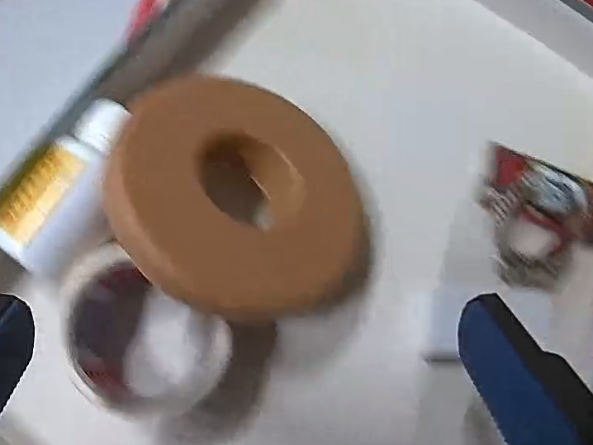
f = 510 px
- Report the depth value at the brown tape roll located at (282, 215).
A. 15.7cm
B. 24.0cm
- A.
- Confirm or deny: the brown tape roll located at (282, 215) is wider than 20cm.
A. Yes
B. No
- B.
